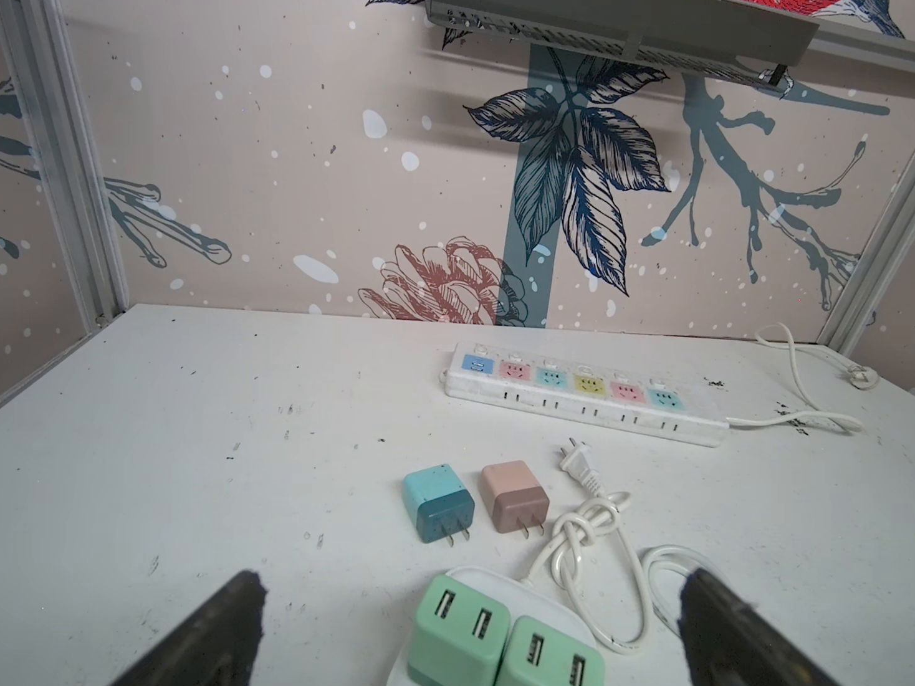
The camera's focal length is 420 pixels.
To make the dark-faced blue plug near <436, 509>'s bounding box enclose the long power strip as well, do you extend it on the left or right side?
right
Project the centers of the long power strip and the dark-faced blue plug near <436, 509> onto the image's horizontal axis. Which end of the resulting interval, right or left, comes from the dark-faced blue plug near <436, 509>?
left
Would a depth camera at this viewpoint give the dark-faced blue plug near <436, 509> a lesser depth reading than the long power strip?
yes
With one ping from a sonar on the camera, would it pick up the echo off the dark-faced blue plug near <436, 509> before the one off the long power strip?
yes
